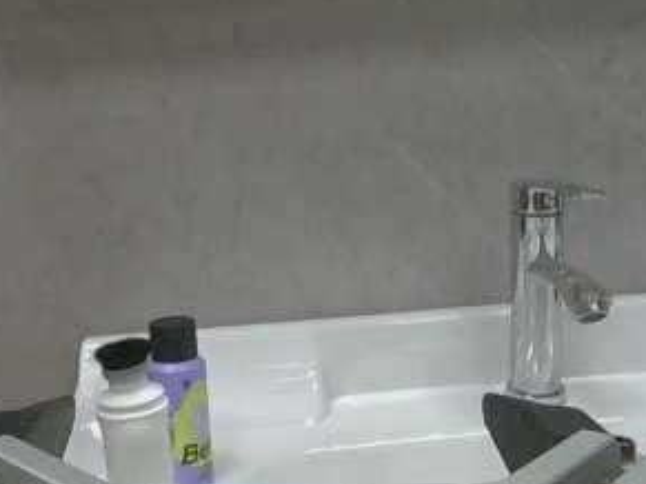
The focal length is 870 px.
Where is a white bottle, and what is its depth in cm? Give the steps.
Pixel: (132, 409)
Edge pixels: (98, 416), (167, 411)
Span in the image = √((167 - 98)² + (416 - 411)²) = 69 px
Actual span ≈ 3.6 cm
Depth = focal length × actual span / span in the image = 870 × 3.6 / 69 = 45.4 cm
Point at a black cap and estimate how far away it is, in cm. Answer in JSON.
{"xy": [176, 331], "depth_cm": 60.8}
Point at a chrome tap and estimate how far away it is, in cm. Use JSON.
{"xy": [547, 289], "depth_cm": 71.3}
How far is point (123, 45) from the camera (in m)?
0.766
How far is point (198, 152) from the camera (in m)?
0.781
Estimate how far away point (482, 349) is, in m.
0.780
